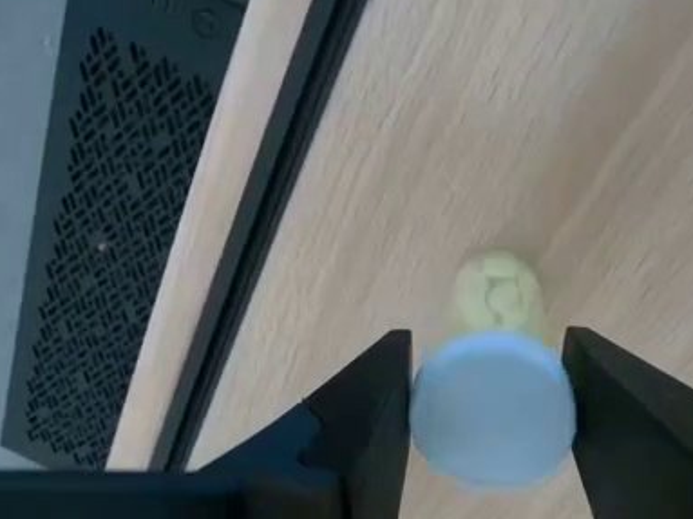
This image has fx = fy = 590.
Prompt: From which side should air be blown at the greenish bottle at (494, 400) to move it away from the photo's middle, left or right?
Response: left

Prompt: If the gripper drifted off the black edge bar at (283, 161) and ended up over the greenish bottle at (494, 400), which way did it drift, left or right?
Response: right

